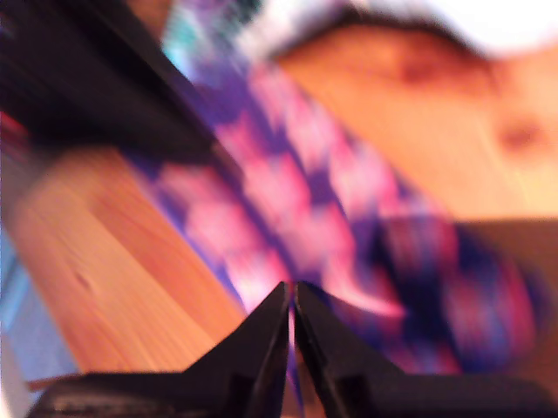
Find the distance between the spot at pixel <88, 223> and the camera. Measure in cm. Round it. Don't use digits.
thirty-two centimetres
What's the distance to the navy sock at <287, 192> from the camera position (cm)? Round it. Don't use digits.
sixteen centimetres
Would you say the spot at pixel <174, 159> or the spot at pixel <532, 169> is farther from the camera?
the spot at pixel <174, 159>
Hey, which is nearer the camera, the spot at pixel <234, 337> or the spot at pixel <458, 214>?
the spot at pixel <234, 337>
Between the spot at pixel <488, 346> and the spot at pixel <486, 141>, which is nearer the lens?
the spot at pixel <488, 346>
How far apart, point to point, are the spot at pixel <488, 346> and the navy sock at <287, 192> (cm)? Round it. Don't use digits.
nine centimetres
